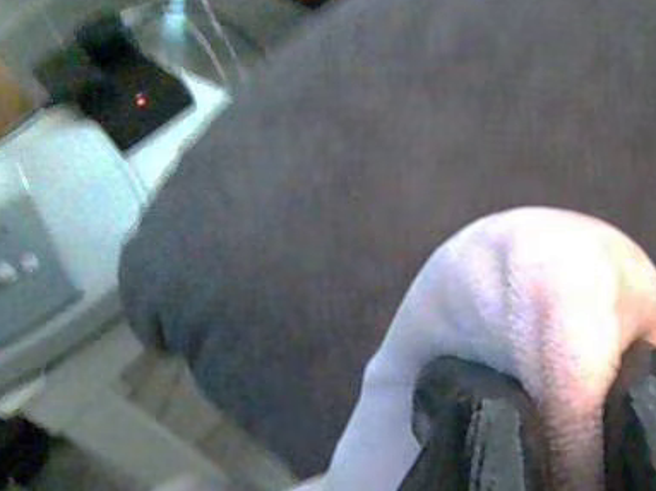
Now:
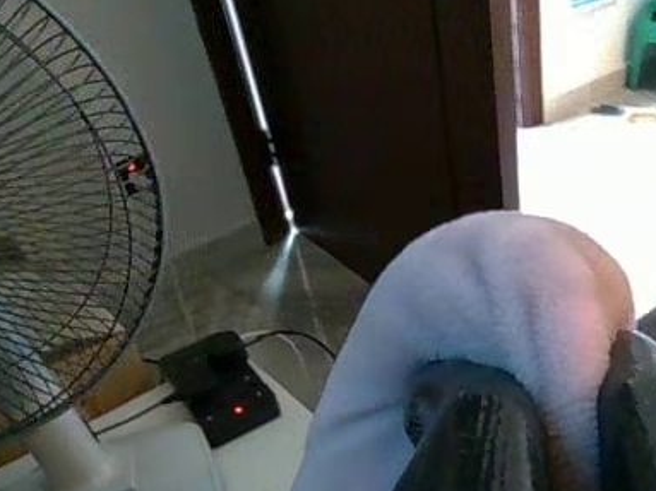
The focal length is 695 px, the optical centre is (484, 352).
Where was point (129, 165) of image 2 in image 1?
out of view
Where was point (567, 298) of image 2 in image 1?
moved
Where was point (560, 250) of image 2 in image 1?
moved
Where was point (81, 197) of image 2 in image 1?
out of view
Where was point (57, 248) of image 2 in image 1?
out of view
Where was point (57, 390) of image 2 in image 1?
out of view
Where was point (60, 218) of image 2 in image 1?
out of view
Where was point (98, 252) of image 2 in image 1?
out of view
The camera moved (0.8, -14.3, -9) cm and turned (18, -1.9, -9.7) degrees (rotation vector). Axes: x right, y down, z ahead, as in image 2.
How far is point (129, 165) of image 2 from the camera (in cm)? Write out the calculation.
Match in image 1: out of view, so can't triangulate
Depth by eye ≈ 46.7 cm
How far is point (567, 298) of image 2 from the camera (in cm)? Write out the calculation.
Match in image 1: it moved, so can't triangulate
Depth by eye ≈ 8.6 cm
